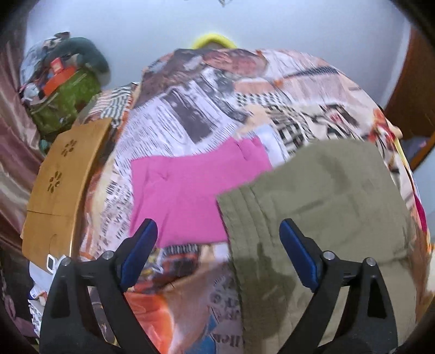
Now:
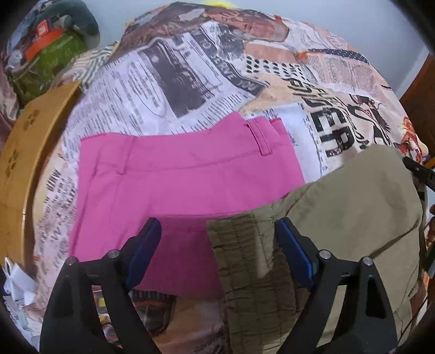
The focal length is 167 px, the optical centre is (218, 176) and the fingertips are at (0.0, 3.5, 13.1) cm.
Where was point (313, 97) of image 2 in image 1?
[281, 117]
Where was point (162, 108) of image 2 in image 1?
[184, 138]
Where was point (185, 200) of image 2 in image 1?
[204, 190]
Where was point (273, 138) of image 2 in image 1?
[252, 149]
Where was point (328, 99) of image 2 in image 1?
[293, 116]
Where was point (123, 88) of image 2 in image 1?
[156, 126]
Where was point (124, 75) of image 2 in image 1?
[154, 116]
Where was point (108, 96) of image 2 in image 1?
[146, 132]
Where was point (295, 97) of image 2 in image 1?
[268, 119]
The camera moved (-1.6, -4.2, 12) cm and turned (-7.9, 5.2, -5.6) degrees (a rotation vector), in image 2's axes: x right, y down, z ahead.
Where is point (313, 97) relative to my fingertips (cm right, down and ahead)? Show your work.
In image 1: (281, 117)
Lens distortion: too large to triangulate
Depth ≈ 18.8 cm
Right of the camera ≈ 13.2 cm
Down from the camera ≈ -11.0 cm
Offset = (right, down, depth) - fingertips = (13.2, -11.0, 18.8) - (0.0, 3.5, 13.1) = (13.2, -14.5, 5.7) cm
Would closing now pinch that exact spot? no
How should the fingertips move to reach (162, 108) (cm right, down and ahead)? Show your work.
In image 1: (184, 138)
Lens distortion: too large to triangulate
Depth ≈ 20.9 cm
Right of the camera ≈ -7.8 cm
Down from the camera ≈ -9.3 cm
Offset = (right, down, depth) - fingertips = (-7.8, -9.3, 20.9) - (0.0, 3.5, 13.1) = (-7.8, -12.8, 7.8) cm
Would closing now pinch that exact spot? no
